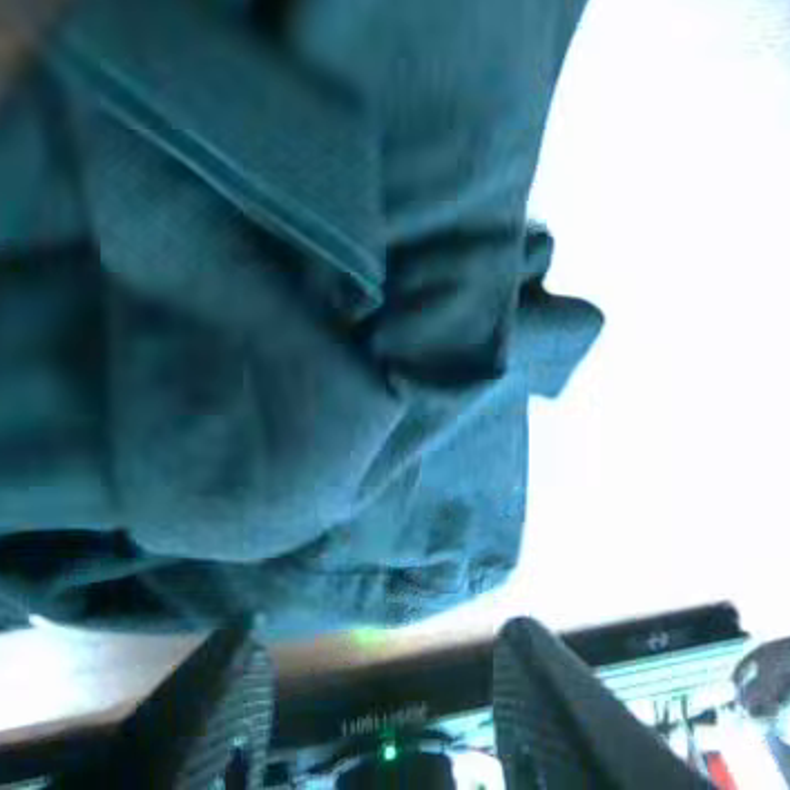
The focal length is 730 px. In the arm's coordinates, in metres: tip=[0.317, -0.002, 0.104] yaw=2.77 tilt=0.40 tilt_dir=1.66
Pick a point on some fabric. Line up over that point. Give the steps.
Fabric: at (114, 396)
Where the gripper would land: (305, 264)
Offset right in the picture: about -0.046 m
Offset up in the picture: about -0.024 m
Picture right, in the arm's axes = (cos(yaw), sin(yaw)) = (cos(2.77), sin(2.77)) = (-0.932, 0.363)
Picture up, in the arm's axes = (-sin(yaw), cos(yaw)) = (-0.363, -0.932)
Move = offset right * picture right + offset up * picture up = -0.046 * (-0.932, 0.363) + (-0.024) * (-0.363, -0.932) = (0.052, 0.006) m
Goal = tip + move = (0.317, -0.002) + (0.052, 0.006) = (0.369, 0.004) m
Distance to move = sqrt(0.052^2 + 0.006^2) = 0.052 m
Already lined up (within 0.02 m)? 0.052 >= 0.02, so no
